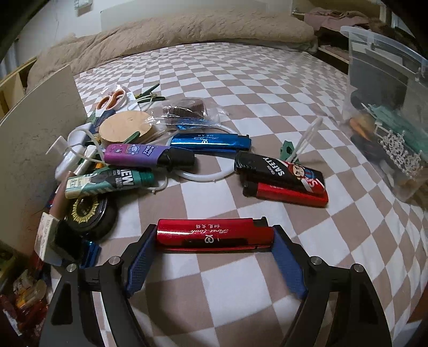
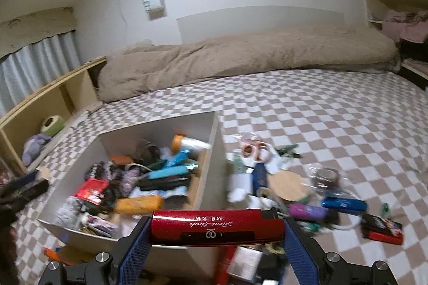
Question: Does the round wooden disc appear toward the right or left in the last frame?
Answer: Right.

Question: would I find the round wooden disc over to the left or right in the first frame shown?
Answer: Left.

